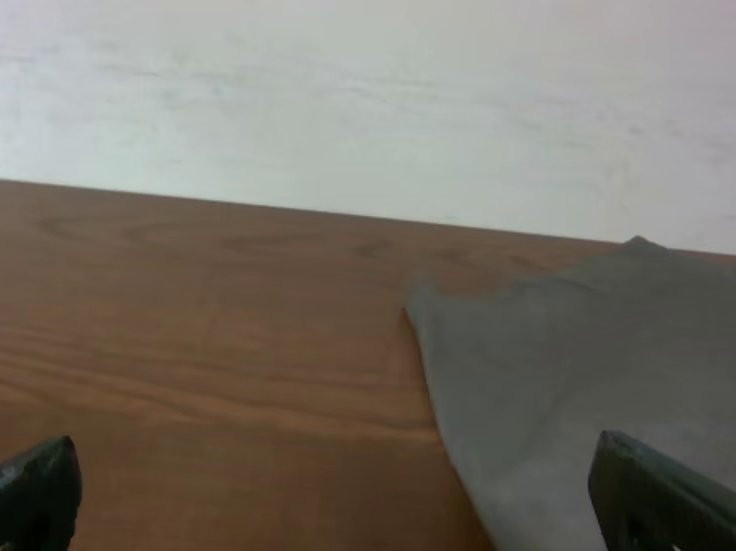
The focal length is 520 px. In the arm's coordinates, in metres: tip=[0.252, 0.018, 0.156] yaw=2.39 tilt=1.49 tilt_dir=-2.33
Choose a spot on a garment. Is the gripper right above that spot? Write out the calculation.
Garment: at (672, 346)
Going straight down, the gripper lands: below the image
Gap right in the image ~ 0.265 m
Gap up in the image ~ 0.256 m
Image right, in the arm's axes = (cos(yaw), sin(yaw)) = (cos(2.39), sin(2.39)) = (-0.731, 0.683)
Image up, in the arm's axes = (-sin(yaw), cos(yaw)) = (-0.683, -0.731)
Move = gap right * image right + gap up * image up = 0.265 * (-0.731, 0.683) + 0.256 * (-0.683, -0.731) = (-0.369, -0.006) m
New position = tip + move = (0.252, 0.018) + (-0.369, -0.006) = (-0.117, 0.012) m
Distance to move = sqrt((-0.369)**2 + (-0.006)**2) = 0.369 m
Lined up (within 0.02 m)? 0.369 >= 0.02, so no
